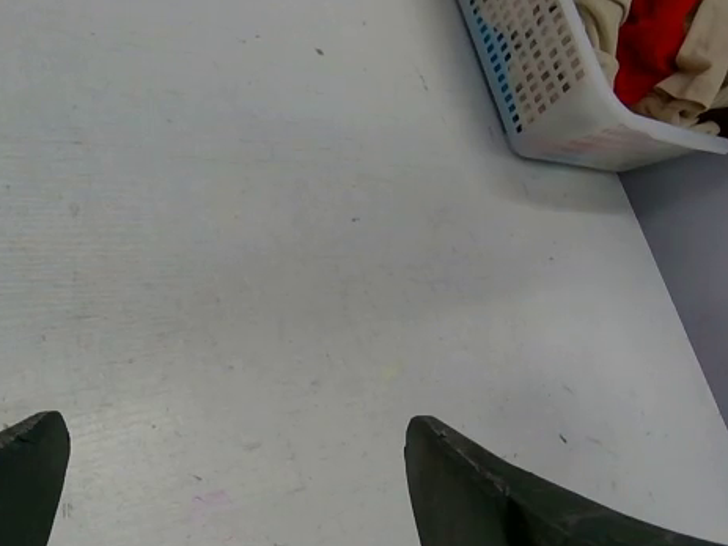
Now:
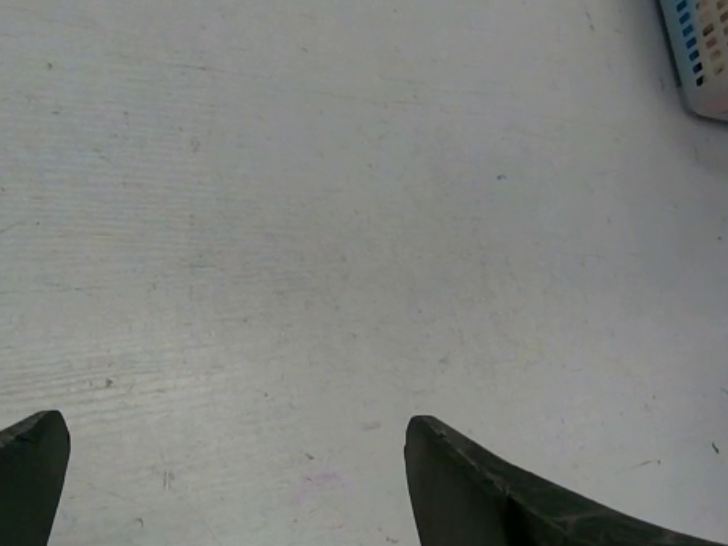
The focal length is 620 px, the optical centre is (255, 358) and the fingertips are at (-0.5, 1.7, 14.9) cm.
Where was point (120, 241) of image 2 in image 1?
[9, 300]
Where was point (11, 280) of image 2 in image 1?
out of view
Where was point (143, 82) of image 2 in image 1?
[23, 158]
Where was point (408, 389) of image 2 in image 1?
[283, 410]
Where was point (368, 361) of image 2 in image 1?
[246, 388]
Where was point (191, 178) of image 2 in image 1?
[72, 240]
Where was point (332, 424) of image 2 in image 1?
[217, 447]
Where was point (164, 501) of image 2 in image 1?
[64, 529]
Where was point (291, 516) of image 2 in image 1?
[185, 533]
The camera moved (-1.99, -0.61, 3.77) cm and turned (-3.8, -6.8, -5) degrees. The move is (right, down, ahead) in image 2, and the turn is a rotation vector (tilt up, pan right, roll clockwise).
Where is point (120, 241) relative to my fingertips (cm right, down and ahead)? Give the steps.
Same point in image 1: (9, 300)
Lens distortion: small
With the camera's turn undone = (9, 300) rotated by (3.8, 6.8, 5) degrees = (96, 244)
Disparity in x = 96 − 120 = -24 px
Pixels from centre = 96 − 255 = -159 px
Depth = (focal length × move right − pixels from centre × move ahead) / disparity = (620 × (-1.99) − (-159) × 3.77) / (-24) = (-1233.8 − (-599.43)) / (-24) = -634.37 / (-24) = 26.4 cm
Right of the camera = (x − centre x) × depth / focal length = (120 − 255) × 26.4 / 620 = -5.7 cm
Down from the camera = (y − centre y) × depth / focal length = (241 − 358) × 26.4 / 620 = -5.0 cm
From the fingertips = (right, down, depth) − fingertips = (-5.7, -5.0, 26.4) − (-0.5, 1.7, 14.9) = (-5.2, -6.7, 11.5) cm
If I closed now, would that point be between the fingertips? no
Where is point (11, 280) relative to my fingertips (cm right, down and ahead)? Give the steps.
Same point in image 1: out of view, so can't triangulate
Depth by eye ≈ 23.6 cm
Right of the camera = (x − centre x) × depth / focal length = (11 − 255) × 23.6 / 620 = -9.3 cm
Down from the camera = (y − centre y) × depth / focal length = (280 − 358) × 23.6 / 620 = -3.0 cm
From the fingertips = (right, down, depth) − fingertips = (-9.3, -3.0, 23.6) − (-0.5, 1.7, 14.9) = (-8.8, -4.7, 8.7) cm
If I closed now, would that point be between the fingertips? no
